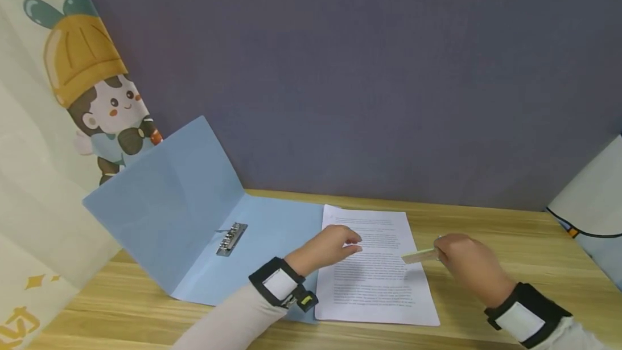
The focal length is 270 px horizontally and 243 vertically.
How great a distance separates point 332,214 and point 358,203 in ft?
0.26

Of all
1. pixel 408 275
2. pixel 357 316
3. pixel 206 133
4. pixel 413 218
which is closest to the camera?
pixel 357 316

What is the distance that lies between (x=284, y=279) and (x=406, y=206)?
435 millimetres

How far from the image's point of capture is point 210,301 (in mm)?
470

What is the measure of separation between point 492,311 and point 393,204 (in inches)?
15.21

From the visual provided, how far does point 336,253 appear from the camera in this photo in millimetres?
409

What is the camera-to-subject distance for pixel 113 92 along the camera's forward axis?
21.20 inches

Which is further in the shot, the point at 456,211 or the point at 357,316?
the point at 456,211

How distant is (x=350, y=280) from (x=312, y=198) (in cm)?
25.7

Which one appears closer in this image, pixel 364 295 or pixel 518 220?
pixel 364 295

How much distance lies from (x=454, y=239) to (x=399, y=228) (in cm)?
24.4

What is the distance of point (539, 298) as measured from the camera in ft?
0.96

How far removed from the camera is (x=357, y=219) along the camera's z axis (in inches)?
25.15

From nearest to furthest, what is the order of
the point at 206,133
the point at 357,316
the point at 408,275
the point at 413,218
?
1. the point at 357,316
2. the point at 408,275
3. the point at 206,133
4. the point at 413,218

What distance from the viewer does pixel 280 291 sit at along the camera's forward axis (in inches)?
13.85

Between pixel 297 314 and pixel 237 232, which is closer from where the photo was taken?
pixel 297 314

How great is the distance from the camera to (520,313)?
0.936 feet

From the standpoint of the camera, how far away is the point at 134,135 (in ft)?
1.96

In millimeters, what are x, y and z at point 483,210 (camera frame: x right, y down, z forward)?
(450, 102, 665)

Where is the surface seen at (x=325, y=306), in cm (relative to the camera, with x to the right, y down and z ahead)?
(2.6, 25.3, 45.1)

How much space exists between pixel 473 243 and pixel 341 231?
0.19 m

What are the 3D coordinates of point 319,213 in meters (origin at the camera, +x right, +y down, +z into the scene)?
(0.021, 0.106, 0.650)

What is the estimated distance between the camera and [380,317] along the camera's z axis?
1.425 ft
